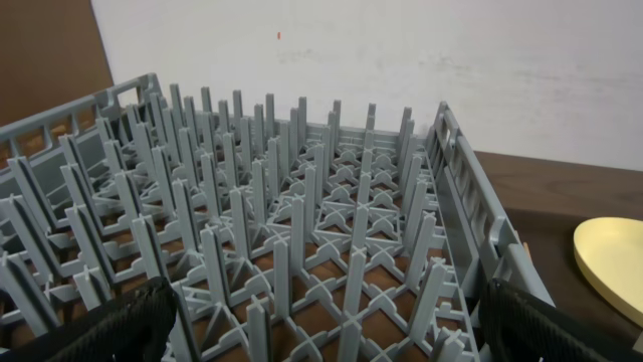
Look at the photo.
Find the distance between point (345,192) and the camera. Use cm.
Its depth is about 41 centimeters.
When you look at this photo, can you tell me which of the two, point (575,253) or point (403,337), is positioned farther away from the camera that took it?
Probably point (575,253).
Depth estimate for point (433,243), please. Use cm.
Approximately 35 centimeters.
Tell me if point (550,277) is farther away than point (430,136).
Nope.
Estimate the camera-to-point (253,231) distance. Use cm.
Estimated at 35 centimeters.
